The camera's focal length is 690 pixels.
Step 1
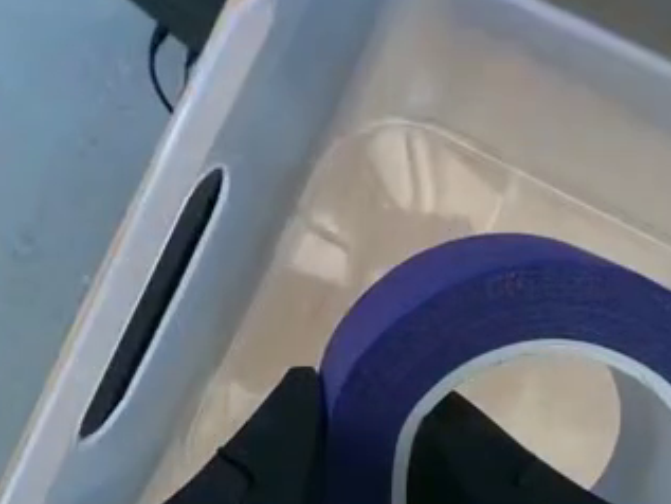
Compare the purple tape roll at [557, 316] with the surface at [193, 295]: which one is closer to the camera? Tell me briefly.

That would be the purple tape roll at [557, 316].

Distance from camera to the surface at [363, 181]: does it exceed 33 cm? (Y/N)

N

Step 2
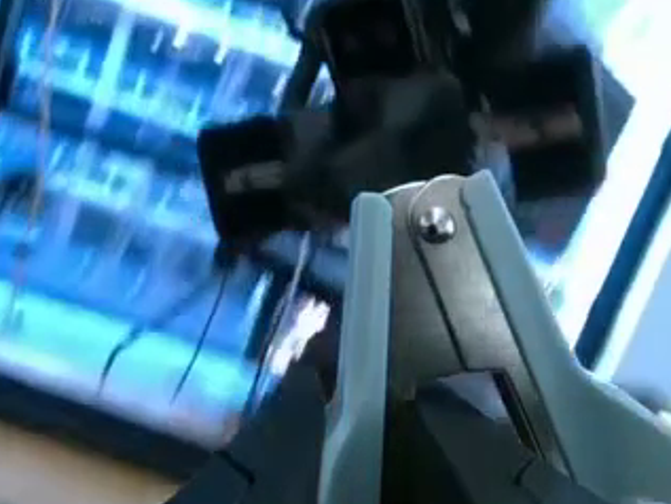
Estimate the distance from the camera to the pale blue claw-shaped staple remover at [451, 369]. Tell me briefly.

10.3 cm from the camera.

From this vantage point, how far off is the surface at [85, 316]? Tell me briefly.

About 321.4 cm.

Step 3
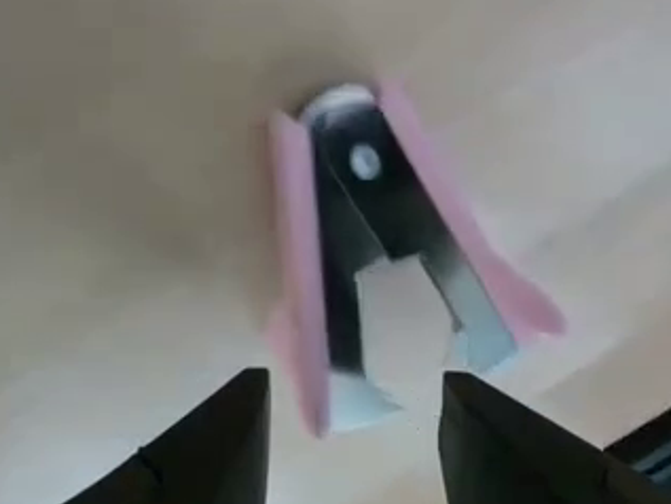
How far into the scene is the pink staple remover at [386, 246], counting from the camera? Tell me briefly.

Somewhere near 11.6 cm.

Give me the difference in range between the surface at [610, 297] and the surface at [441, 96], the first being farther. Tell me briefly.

My estimate is 4.8 cm.

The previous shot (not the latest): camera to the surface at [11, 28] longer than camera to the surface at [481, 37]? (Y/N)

Y

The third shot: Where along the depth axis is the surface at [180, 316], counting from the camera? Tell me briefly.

Depth: 12.0 cm.

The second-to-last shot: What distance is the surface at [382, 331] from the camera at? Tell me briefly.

The surface at [382, 331] sits about 10.0 cm away.

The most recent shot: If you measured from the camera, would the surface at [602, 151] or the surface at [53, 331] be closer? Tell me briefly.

Looks like the surface at [53, 331].

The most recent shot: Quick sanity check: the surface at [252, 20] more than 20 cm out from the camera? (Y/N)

N

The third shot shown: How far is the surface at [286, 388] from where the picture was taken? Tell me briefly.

14.0 cm from the camera.

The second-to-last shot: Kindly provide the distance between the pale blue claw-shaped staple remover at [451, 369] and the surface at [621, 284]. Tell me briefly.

It's about 343.0 cm.

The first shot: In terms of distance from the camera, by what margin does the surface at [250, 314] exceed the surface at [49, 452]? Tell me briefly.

Something like 7.2 cm.

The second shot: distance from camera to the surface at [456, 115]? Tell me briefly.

Looks like 28.8 cm.

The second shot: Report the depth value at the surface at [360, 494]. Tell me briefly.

Roughly 9.0 cm from the viewpoint.

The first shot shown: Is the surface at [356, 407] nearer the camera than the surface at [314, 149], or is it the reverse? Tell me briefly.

Should be the surface at [356, 407].

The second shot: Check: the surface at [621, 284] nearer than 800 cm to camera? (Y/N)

Y

